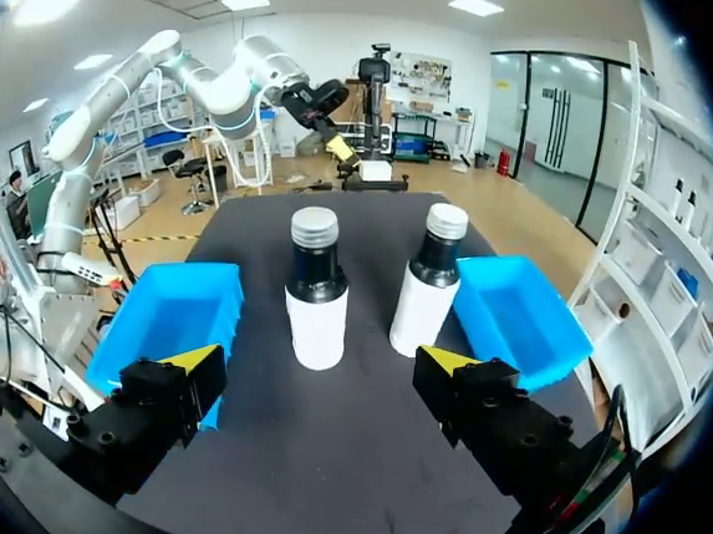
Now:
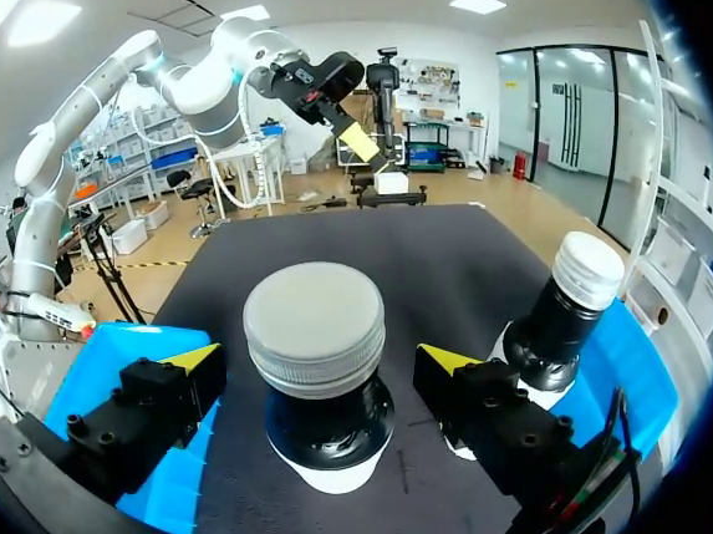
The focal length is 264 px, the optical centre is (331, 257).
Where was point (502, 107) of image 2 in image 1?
[491, 105]
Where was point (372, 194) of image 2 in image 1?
[357, 180]
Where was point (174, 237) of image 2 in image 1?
[166, 213]
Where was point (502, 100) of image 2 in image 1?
[492, 98]
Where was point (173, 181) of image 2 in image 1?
[168, 159]
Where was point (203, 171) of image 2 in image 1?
[195, 150]
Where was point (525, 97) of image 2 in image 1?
[515, 98]
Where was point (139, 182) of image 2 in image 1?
[132, 160]
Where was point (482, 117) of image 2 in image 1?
[470, 113]
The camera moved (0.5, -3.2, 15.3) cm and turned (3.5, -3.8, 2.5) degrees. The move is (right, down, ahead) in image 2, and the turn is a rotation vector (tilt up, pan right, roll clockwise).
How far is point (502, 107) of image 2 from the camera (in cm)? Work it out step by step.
Same point in image 1: (491, 105)
Lens distortion: too large to triangulate
Depth by eye ~ 347.4 cm
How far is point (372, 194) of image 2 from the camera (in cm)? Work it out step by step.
Same point in image 1: (357, 180)
Lens distortion: small
Corrected for the turn = (357, 180) rotated by (-3.5, 3.8, -2.5) degrees = (371, 195)
Disparity in x = 371 - 372 = -1 px, too small to triangulate
Depth by eye ~ 240.7 cm
